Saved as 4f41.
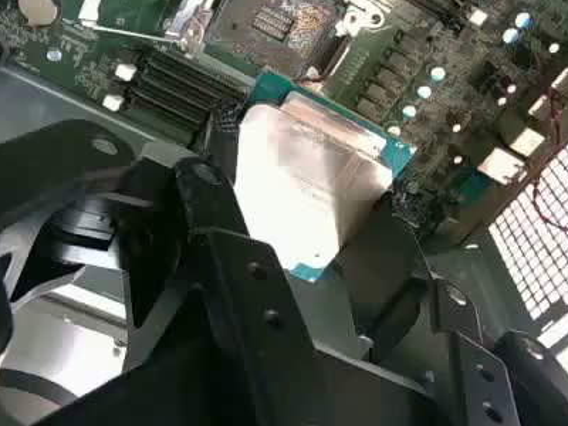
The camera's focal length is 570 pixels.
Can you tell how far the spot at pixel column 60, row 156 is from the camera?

Around 9.3 cm.

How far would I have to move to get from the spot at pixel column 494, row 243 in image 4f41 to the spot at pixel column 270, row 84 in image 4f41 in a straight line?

Around 22.0 cm.

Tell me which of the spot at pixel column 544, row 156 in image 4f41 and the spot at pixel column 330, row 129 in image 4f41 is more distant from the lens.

The spot at pixel column 544, row 156 in image 4f41.

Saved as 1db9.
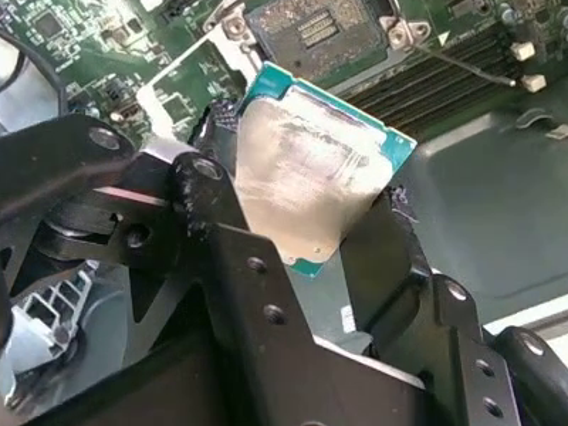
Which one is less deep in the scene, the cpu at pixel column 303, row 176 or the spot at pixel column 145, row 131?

The cpu at pixel column 303, row 176.

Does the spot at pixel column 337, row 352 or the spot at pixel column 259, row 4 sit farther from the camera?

The spot at pixel column 259, row 4.

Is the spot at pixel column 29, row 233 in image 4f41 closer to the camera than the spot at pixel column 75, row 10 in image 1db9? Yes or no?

Yes.

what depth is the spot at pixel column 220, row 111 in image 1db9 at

Around 13.4 cm.

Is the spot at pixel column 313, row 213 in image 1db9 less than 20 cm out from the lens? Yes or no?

Yes.

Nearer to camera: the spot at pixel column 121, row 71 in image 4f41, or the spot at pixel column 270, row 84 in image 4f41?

The spot at pixel column 270, row 84 in image 4f41.

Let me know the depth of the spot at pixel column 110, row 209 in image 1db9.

Around 10.1 cm.

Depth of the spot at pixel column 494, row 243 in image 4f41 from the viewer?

Around 32.4 cm.

